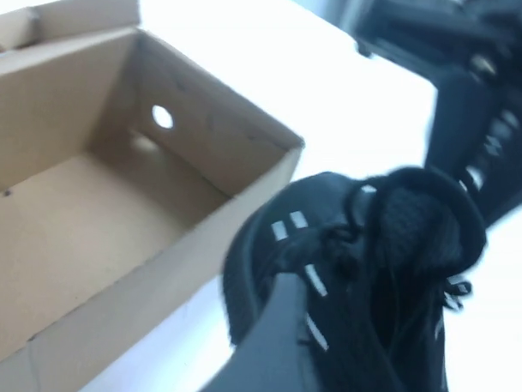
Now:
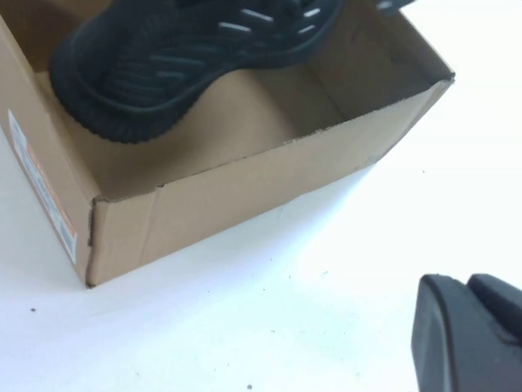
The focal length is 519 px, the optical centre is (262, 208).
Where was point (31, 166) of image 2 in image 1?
out of view
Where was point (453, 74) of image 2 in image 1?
[302, 139]
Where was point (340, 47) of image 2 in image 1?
[202, 136]
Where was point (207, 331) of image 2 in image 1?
out of view
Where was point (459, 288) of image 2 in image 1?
on the gripper
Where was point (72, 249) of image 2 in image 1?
out of view
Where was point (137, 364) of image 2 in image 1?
out of view
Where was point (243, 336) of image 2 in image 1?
out of view
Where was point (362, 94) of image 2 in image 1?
[234, 174]
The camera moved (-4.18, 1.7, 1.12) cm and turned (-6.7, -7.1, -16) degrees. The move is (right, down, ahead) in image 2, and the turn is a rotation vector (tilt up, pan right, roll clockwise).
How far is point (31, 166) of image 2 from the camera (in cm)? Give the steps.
In image 1: out of view, so can't triangulate
Depth ≈ 37.2 cm
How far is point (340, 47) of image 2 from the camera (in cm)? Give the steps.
In image 1: (202, 136)
Lens distortion: small
With the camera's turn undone = (202, 136) rotated by (6.7, 7.1, 16) degrees = (296, 69)
Shift in x = 296 - 340 = -44 px
Pixels from centre = 296 - 262 = 34 px
Depth = (focal length · move right - pixels from centre · move ahead) / shift = (519 · (-4.18) - 34 · 1.12) / (-44) = (-2169.42 - 38.08) / (-44) = -2207.5 / (-44) = 50.2 cm
